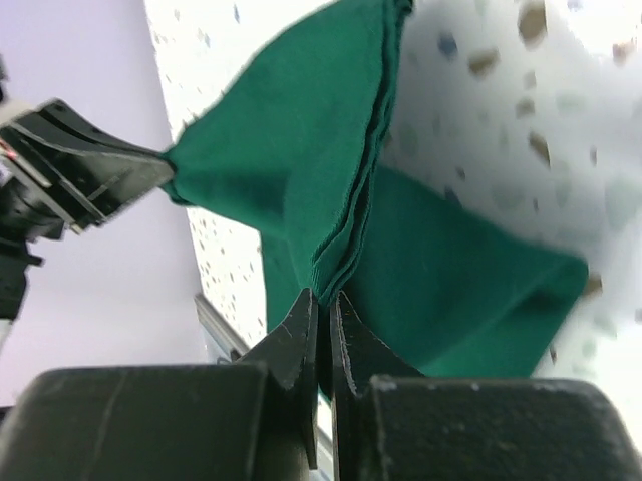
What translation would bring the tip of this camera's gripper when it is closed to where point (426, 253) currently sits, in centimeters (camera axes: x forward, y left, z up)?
(9.4, -6.2, 1.4)

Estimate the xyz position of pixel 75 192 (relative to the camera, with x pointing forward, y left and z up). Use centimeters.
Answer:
(32.7, 21.2, 4.5)

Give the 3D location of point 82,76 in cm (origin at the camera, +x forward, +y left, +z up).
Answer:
(62.7, 39.6, 27.4)

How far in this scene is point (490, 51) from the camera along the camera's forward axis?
0.687 ft

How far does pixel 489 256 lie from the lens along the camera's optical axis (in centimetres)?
23.4

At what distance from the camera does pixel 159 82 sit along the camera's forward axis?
2.278ft

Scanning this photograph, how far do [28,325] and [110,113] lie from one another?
1.366 feet

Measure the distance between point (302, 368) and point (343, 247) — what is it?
0.067 meters

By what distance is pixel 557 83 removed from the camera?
0.188 metres

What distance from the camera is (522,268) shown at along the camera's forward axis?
220 mm

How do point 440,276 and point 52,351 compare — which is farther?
point 52,351

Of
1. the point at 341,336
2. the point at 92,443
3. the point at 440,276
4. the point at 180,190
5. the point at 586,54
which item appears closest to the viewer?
the point at 92,443

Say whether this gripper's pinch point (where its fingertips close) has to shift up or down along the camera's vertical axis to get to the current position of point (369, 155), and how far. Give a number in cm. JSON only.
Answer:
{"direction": "up", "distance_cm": 5.2}

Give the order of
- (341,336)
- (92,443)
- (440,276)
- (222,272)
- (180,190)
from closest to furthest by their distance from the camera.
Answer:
(92,443) → (341,336) → (440,276) → (180,190) → (222,272)

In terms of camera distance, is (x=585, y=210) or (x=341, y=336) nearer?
(x=341, y=336)

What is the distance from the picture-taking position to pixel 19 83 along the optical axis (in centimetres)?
58.5

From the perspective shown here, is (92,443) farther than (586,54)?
No

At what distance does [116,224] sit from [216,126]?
1.852 ft

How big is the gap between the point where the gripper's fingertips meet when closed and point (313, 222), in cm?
3.1

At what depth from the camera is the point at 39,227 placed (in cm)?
36.9

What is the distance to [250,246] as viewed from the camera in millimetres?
567

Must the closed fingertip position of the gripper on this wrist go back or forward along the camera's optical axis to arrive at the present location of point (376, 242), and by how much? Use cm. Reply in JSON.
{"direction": "forward", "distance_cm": 8.8}

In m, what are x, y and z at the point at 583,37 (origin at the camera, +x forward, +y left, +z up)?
(0.175, -0.114, 0.094)

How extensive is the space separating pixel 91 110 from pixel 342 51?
62.2 cm

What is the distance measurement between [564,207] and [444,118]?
0.088 metres

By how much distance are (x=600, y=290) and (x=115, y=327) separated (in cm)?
86.7

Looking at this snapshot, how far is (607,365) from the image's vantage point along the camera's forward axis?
0.212 m
